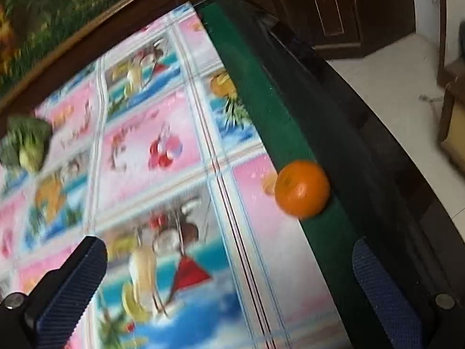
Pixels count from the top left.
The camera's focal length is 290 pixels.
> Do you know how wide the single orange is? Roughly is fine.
roughly 34 mm
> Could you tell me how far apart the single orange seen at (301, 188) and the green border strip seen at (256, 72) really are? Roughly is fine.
It comes to 171 mm.
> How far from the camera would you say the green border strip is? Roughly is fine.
297 mm, roughly.
